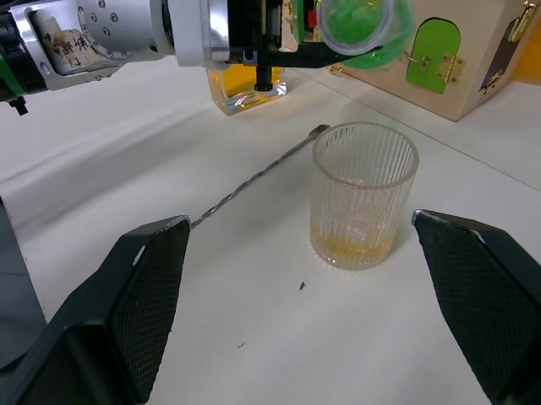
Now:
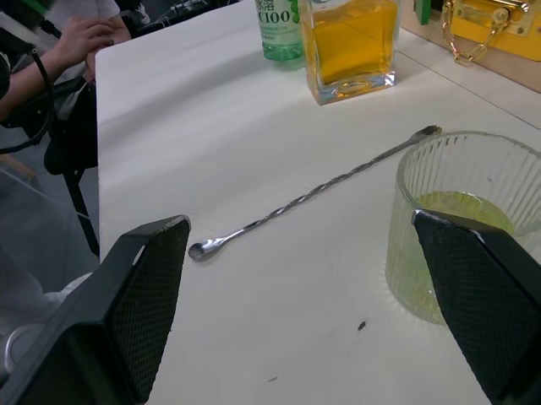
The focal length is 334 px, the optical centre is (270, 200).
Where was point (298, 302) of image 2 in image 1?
[248, 280]
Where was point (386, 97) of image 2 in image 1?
[281, 104]
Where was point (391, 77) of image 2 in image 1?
[283, 87]
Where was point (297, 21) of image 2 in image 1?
hidden
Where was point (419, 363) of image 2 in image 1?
[349, 300]
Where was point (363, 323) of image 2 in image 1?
[303, 283]
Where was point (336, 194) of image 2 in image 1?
[258, 188]
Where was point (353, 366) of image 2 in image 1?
[303, 316]
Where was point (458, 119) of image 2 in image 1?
[340, 117]
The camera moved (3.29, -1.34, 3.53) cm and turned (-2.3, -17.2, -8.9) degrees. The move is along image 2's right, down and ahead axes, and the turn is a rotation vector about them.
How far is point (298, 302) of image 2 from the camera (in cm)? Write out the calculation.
Same point in image 1: (248, 280)
Lens distortion: small
Corrected for the turn = (248, 280) rotated by (2.3, 17.2, 8.9) degrees = (338, 271)
Parallax in x = 338 - 298 = 40 px
Pixels from centre = 338 - 270 = 68 px
Depth = (focal length * move right - pixels from centre * move ahead) / parallax = (334 * 3.29 - 68 * 3.53) / 40 = (1098.86 - 240.04) / 40 = 858.82 / 40 = 21.5 cm
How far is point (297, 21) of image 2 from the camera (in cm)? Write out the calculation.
Same point in image 1: hidden, so can't triangulate
Depth by eye: about 39.3 cm
